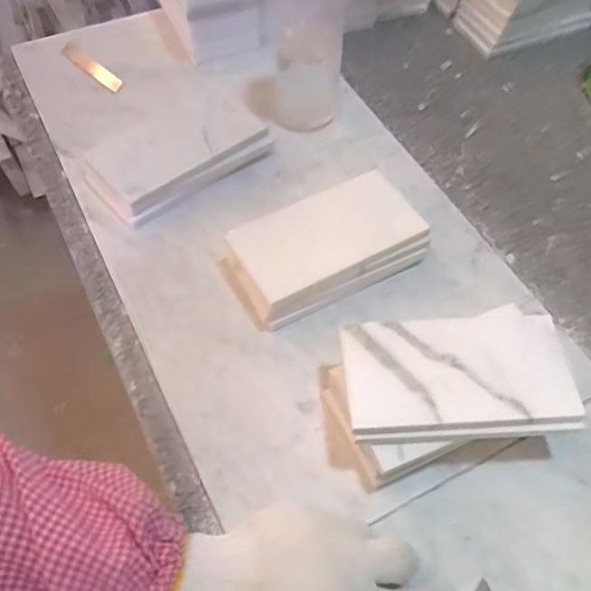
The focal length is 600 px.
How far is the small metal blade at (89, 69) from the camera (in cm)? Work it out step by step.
Edge pixels: (64, 45), (120, 90)
Physical span ≈ 7.5 cm
Apparent span = √((120 - 64)² + (90 - 45)²) = 72 px
Depth = focal length × physical span / apparent span = 600 × 7.5 / 72 = 62.5 cm
